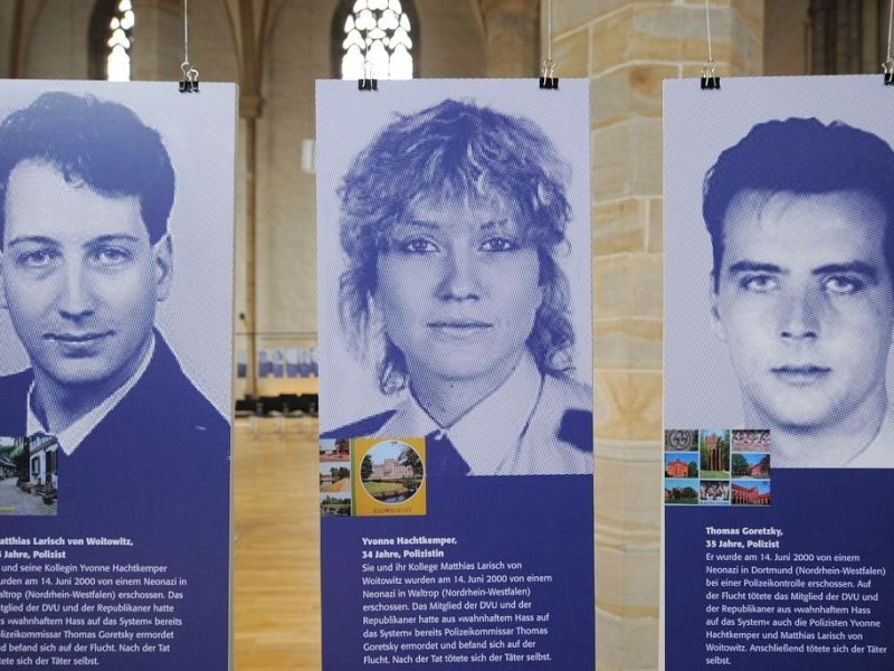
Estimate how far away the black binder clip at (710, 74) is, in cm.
282.6
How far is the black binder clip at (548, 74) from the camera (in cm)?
283.6
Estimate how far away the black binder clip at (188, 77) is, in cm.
277.0
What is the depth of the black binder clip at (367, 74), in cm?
281.4
